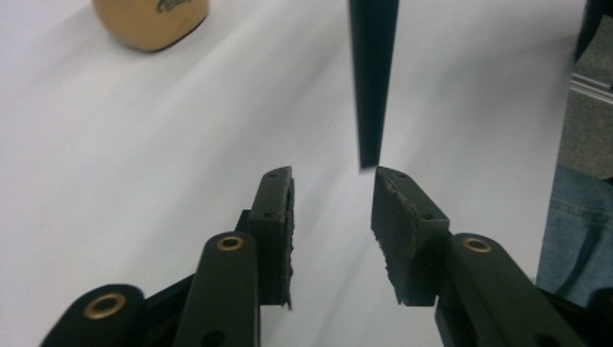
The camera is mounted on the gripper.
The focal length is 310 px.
> Let me know the depth of the surface at x=91, y=15.
About 0.265 metres.
> what depth is the surface at x=586, y=291 at
0.248 metres, roughly.
> how far between the surface at x=596, y=16 and the surface at x=91, y=15
0.424 metres or so.
> Figure out the depth difference between the surface at x=596, y=16 and the closer surface at x=77, y=286
Roughly 0.095 metres farther from the camera.
> Which would the camera see as farther away: the surface at x=529, y=269 or the surface at x=573, y=51?
The surface at x=573, y=51 is farther.
> Estimate the true distance between the surface at x=529, y=269 and the surface at x=573, y=51.
Looks like 0.189 metres.
> Estimate depth: the surface at x=91, y=194.
0.189 metres, roughly.
